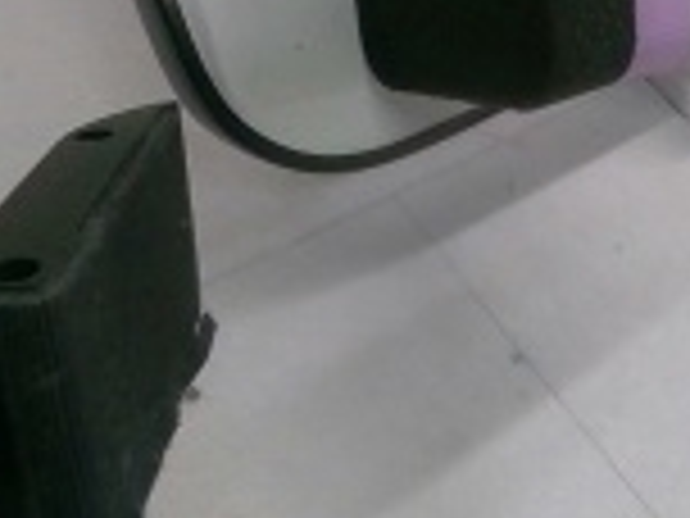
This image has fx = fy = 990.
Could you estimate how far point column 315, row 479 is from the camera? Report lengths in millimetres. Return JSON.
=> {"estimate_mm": 165}
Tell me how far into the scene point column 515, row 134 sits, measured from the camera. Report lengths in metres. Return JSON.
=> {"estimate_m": 0.212}
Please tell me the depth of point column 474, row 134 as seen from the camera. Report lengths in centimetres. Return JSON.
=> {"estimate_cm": 21.0}
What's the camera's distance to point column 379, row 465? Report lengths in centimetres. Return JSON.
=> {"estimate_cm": 16.7}
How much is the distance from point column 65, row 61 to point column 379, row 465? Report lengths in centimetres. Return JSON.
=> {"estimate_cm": 10.6}
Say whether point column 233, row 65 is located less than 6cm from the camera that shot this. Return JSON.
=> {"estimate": false}
